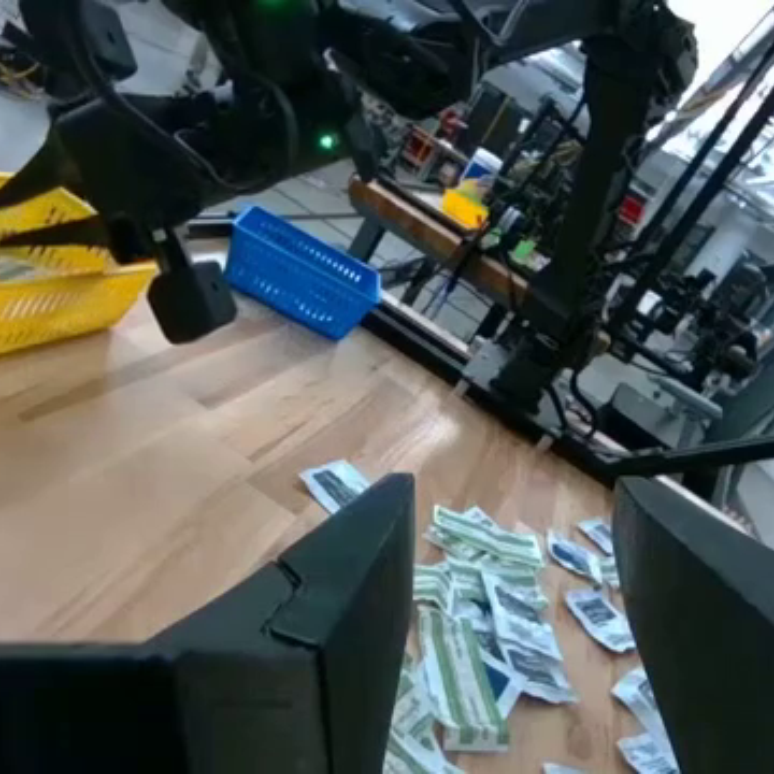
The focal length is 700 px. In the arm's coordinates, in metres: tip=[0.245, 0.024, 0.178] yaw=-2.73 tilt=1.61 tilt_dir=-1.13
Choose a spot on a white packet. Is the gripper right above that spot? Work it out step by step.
White packet: pixel (603, 620)
Where the gripper would land: below the picture
Gap right in the picture ≈ 0.215 m
Gap up in the picture ≈ 0.327 m
Picture right, in the arm's axes = (cos(yaw), sin(yaw)) = (cos(-2.73), sin(-2.73)) = (-0.916, -0.400)
Picture up, in the arm's axes = (-sin(yaw), cos(yaw)) = (0.400, -0.916)
Move = gap right · picture right + gap up · picture up = 0.215 · (-0.916, -0.400) + 0.327 · (0.400, -0.916) = (-0.066, -0.386) m
New position = tip + move = (0.245, 0.024) + (-0.066, -0.386) = (0.179, -0.362) m
Distance to move = √((-0.066)² + (-0.386)²) = 0.392 m
Lined up (within 0.02 m)? 0.392 ≥ 0.02, so no
